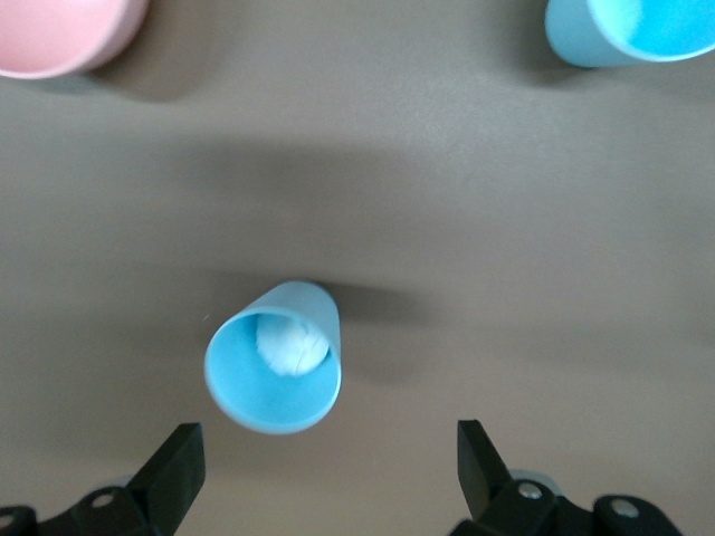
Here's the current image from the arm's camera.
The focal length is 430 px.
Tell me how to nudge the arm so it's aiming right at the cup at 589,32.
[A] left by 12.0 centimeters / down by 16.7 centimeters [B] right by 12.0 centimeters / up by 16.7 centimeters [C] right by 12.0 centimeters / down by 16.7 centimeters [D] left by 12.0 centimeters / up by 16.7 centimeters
B

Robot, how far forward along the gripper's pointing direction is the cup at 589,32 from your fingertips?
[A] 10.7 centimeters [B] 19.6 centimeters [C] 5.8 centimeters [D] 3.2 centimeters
C

